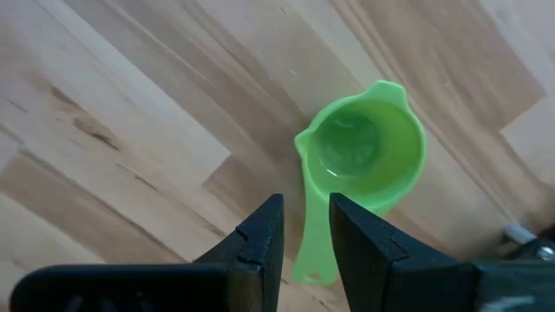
* **L/R of the green measuring cup at (361, 143) w.r.t. gripper:** Right.
* **end effector approach distance the green measuring cup at (361, 143):** 8 centimeters.
